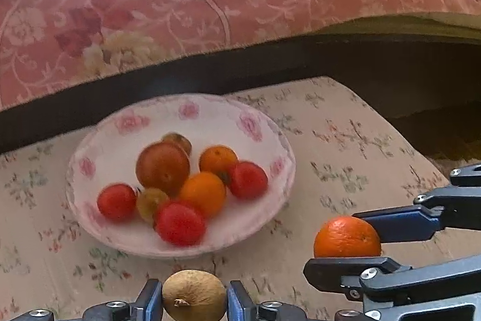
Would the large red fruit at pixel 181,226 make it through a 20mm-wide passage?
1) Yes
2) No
2
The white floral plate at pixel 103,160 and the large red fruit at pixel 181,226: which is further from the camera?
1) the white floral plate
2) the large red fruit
1
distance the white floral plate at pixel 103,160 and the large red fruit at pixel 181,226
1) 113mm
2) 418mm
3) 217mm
1
